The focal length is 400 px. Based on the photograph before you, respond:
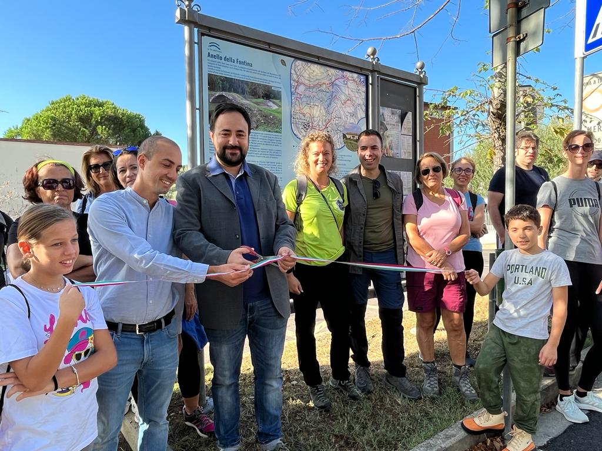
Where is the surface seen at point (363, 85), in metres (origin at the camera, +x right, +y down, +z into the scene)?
(0.76, -1.73, 4.91)

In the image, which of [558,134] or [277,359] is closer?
[277,359]

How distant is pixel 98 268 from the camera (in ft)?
7.17

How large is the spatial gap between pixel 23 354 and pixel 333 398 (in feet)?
8.82

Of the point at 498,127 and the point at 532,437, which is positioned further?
the point at 498,127

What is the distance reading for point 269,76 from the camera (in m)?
4.01

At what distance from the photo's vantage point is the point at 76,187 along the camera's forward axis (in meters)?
2.68

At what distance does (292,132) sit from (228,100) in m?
0.78

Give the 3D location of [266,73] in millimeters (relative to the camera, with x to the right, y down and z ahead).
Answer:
(-344, -1527, 3988)

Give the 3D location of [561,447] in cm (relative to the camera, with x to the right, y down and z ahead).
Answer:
(197, 168, 301)

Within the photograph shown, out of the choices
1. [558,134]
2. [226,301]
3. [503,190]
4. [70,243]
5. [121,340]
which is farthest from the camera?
[558,134]

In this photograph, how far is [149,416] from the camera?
228 centimetres

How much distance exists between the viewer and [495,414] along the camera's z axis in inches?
117

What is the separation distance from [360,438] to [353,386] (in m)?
0.69

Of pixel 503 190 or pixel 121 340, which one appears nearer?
pixel 121 340

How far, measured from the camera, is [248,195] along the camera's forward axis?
273cm

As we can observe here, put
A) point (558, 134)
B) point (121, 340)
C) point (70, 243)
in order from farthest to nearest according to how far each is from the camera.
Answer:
point (558, 134), point (121, 340), point (70, 243)

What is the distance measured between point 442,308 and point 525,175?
70.7 inches

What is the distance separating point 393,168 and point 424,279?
2057 mm

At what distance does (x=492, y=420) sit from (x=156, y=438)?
237 cm

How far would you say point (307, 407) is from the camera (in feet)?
11.4

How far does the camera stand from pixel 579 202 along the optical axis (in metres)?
3.44

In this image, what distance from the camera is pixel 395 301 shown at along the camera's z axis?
3594 millimetres
